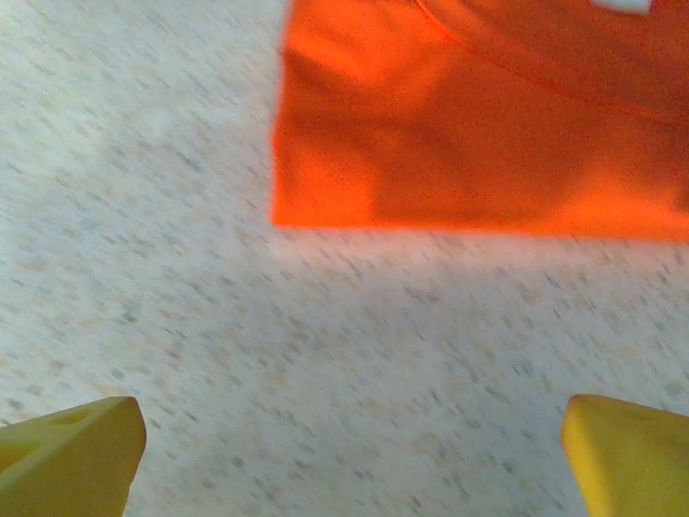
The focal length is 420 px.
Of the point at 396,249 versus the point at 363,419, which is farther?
the point at 396,249

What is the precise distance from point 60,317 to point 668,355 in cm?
22.2

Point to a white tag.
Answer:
(622, 5)

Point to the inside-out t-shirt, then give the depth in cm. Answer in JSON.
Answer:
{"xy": [484, 139], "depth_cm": 16.7}

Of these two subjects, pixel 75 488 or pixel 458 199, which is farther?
pixel 458 199

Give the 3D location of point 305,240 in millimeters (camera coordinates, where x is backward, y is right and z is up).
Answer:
(-168, -16, 9)

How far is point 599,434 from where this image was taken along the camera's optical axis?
0.081 metres

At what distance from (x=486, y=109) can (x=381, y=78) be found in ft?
0.147

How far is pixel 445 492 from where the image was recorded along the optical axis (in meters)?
0.131

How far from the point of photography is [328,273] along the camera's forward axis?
16.2 centimetres

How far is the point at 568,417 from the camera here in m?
0.092

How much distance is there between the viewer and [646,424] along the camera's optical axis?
7.4cm

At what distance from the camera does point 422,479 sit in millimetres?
133

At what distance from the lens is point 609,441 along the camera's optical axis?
0.078 metres

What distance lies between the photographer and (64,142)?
185 mm

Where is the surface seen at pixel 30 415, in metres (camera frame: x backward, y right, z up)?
(-0.137, -0.103, -0.050)

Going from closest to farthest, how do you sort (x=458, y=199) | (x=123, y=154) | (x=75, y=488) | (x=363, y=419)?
1. (x=75, y=488)
2. (x=363, y=419)
3. (x=458, y=199)
4. (x=123, y=154)

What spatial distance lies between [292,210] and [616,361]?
0.130 meters

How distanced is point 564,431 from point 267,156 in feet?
0.491
